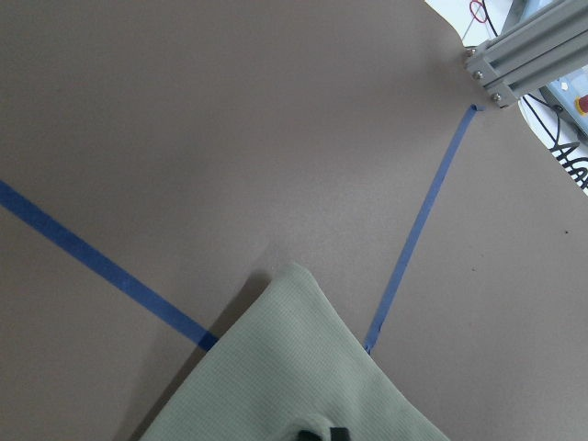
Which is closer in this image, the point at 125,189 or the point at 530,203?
the point at 125,189

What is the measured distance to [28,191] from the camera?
0.737ft

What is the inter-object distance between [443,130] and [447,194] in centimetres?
6.5

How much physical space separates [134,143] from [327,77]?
6.69 inches

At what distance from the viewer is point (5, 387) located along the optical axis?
0.640 ft

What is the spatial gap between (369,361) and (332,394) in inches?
1.57

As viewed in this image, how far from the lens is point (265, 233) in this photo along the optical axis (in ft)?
0.941

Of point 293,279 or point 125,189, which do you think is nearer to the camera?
point 125,189

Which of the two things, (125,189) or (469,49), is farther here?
(469,49)

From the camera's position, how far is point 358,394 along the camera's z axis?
0.950ft

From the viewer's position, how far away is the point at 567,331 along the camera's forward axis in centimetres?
43.4

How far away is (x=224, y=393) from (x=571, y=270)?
41.0 centimetres

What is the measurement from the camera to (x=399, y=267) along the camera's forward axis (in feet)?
1.116

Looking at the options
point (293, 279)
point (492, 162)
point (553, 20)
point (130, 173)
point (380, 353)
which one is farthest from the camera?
point (492, 162)

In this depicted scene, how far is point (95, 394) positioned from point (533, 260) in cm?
40.9

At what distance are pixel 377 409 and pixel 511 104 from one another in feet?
1.133

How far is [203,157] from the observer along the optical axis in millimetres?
279

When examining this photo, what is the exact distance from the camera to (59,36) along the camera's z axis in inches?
9.90

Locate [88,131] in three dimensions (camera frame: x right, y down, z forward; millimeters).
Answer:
(-119, -53, 247)

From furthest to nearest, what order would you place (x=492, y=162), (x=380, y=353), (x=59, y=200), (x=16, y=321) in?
(x=492, y=162) > (x=380, y=353) > (x=59, y=200) > (x=16, y=321)

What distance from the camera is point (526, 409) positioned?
14.72 inches

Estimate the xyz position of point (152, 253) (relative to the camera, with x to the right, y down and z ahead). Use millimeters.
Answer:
(-82, 17, 248)

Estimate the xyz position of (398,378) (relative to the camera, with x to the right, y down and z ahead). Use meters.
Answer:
(0.076, 0.114, 0.313)
